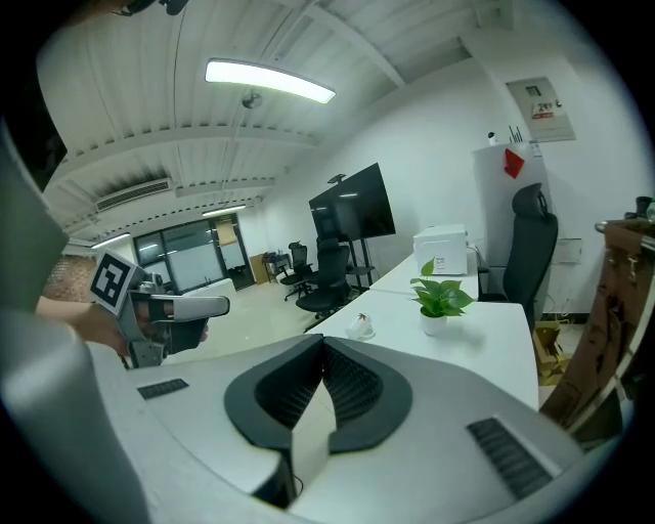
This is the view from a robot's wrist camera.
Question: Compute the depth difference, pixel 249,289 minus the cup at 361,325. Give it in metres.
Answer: Pixel 249,289 is 4.36 metres farther back.

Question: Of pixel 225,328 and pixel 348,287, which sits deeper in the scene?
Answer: It's pixel 225,328.

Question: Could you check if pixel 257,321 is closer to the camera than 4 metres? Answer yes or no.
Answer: yes

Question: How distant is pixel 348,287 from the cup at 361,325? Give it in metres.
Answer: About 1.21 metres apart.

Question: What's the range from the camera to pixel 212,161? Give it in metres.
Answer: 2.13 metres, roughly.

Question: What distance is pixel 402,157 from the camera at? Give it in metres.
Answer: 1.48 metres from the camera.

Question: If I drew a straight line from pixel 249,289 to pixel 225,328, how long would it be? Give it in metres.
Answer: 2.44 metres

